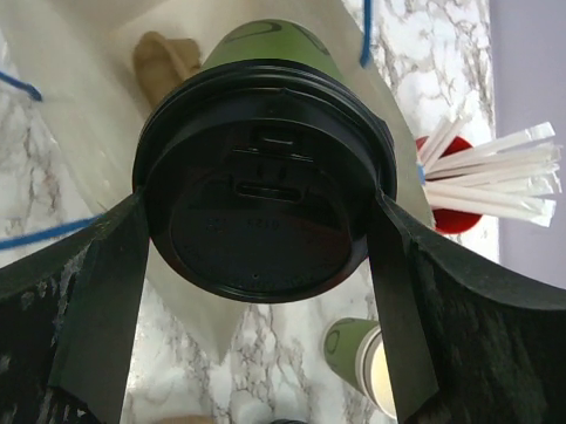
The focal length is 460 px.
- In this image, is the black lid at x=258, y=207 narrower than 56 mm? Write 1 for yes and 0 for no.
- 0
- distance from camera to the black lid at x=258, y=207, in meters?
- 0.140 m.
